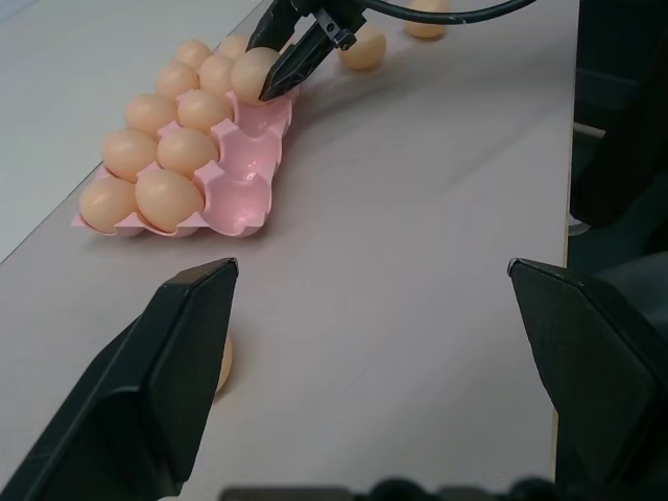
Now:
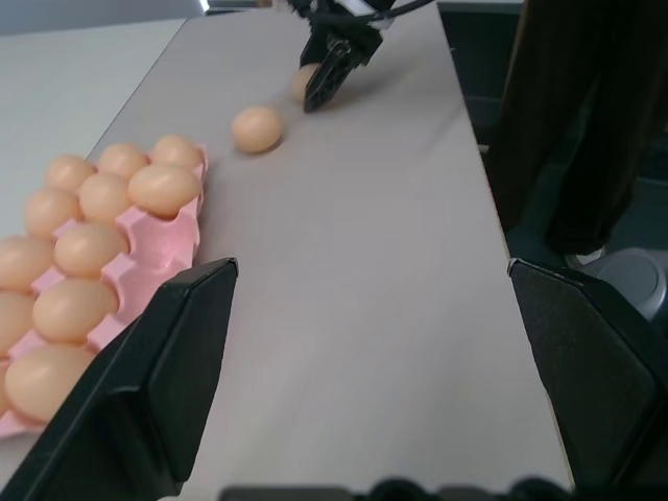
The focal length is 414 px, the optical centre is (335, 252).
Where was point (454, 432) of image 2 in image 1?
[471, 311]
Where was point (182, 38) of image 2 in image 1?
out of view
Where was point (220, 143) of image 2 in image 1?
hidden
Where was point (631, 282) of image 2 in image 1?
out of view
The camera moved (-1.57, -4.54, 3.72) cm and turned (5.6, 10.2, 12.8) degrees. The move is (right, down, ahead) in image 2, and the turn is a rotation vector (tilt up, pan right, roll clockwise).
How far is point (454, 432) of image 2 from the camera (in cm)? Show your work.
Match in image 1: (471, 311)
Lens distortion: small
With the camera's turn undone = (471, 311) rotated by (-5.6, -10.2, -12.8) degrees = (409, 326)
Disparity in y = 326 - 432 = -106 px
Pixels from centre = 326 - 252 = 74 px
Depth = (focal length * move down - pixels from centre * move ahead) / disparity = (414 * (-4.54) - 74 * 3.72) / (-106) = (-1879.56 - 275.28) / (-106) = -2154.84 / (-106) = 20.3 cm
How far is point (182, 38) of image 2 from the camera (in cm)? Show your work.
Match in image 1: out of view, so can't triangulate
Estimated depth ~ 59.2 cm
